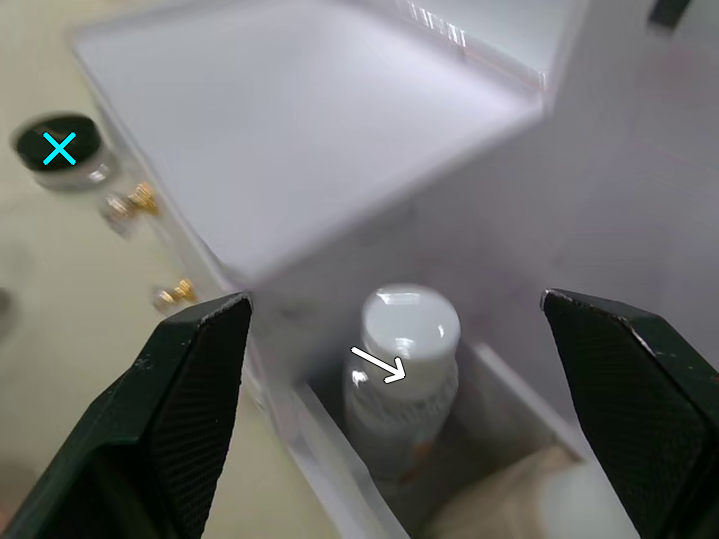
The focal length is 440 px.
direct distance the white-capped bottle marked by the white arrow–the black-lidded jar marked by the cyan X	29.5cm
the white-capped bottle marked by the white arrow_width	3.1cm
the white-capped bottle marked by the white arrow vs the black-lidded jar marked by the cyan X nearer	the white-capped bottle
